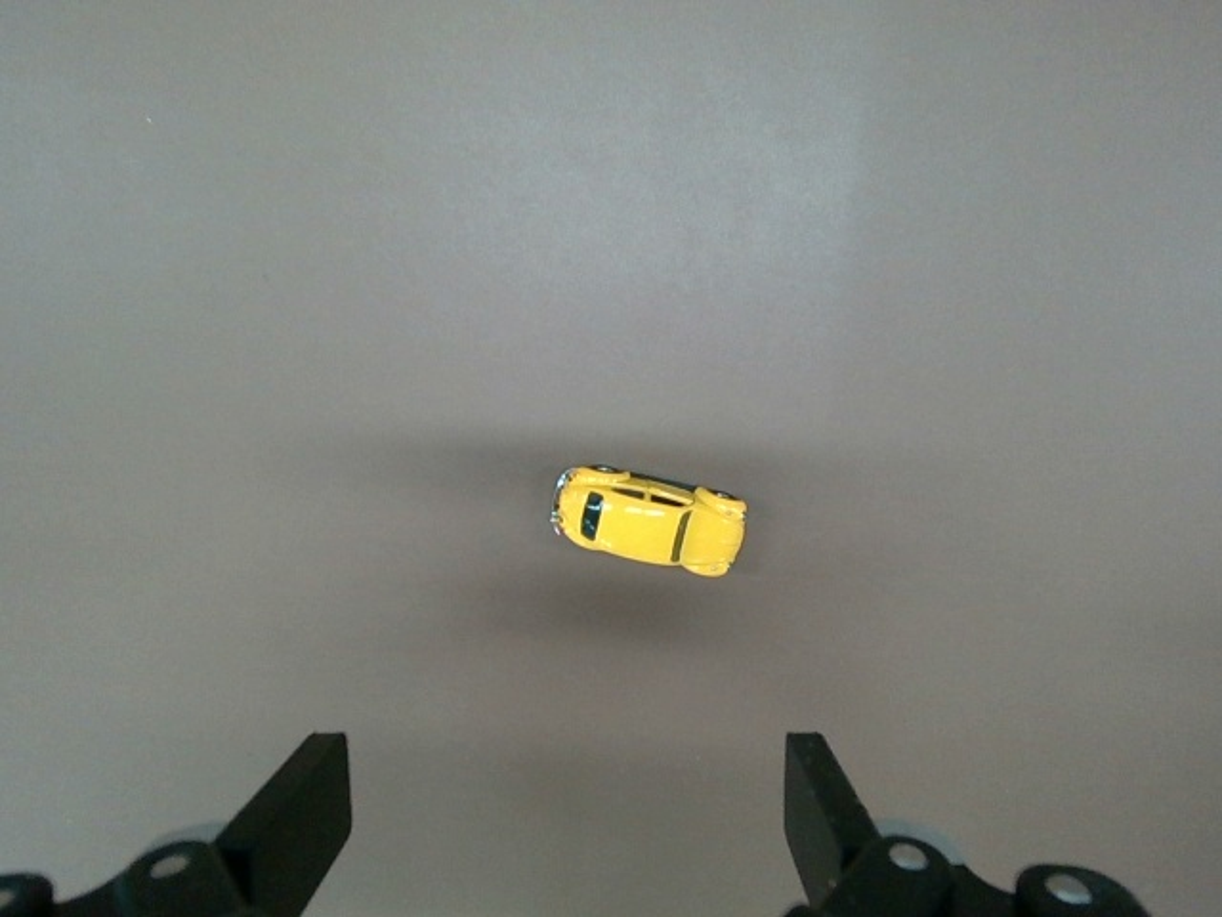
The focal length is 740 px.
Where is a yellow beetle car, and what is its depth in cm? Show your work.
Pixel: (648, 520)
Edges: (555, 499), (741, 540)
Span in the image = √((741 − 555)² + (540 − 499)²) = 190 px
Real span ≈ 10.7 cm
Distance from the camera = focal length × real span ÷ span in the image = 740 × 10.7 ÷ 190 = 41.7 cm
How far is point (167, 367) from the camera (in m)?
0.425
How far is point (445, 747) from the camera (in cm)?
46.7
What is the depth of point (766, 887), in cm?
47.9
